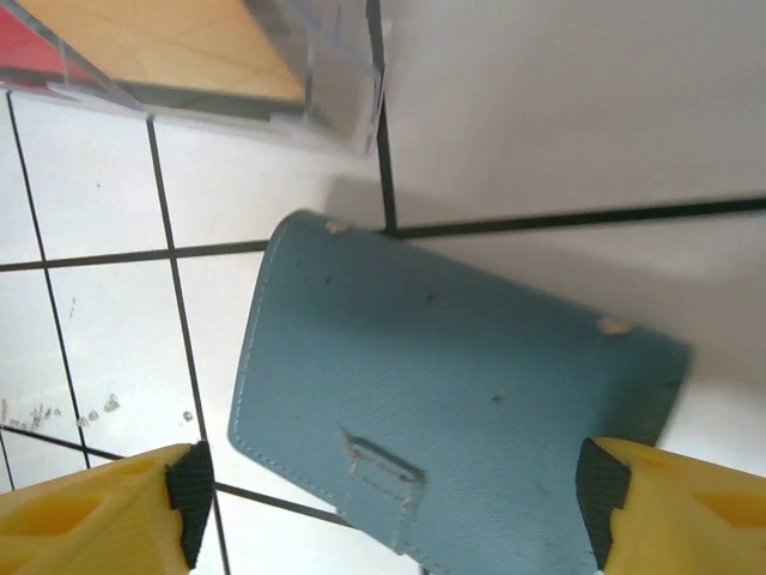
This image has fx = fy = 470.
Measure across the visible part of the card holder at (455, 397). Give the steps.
Actual size ≈ 7.7 cm
Edges: (392, 549), (490, 274)
Size in pixels = sqrt((490 - 392)^2 + (549 - 274)^2) = 292 px
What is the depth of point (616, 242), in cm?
11.0
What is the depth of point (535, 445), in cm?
10.3
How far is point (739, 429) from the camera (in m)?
0.10
